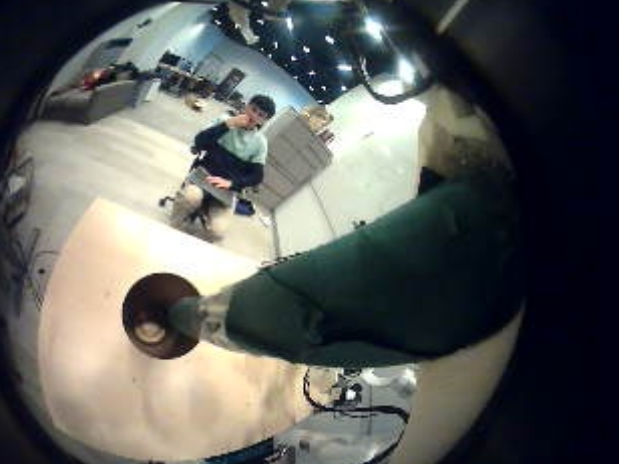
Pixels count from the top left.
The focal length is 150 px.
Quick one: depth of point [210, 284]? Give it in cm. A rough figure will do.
approximately 39 centimetres
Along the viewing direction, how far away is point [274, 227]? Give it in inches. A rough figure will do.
approximately 91 inches
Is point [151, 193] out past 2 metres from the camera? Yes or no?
no
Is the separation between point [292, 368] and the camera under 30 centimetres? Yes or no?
no
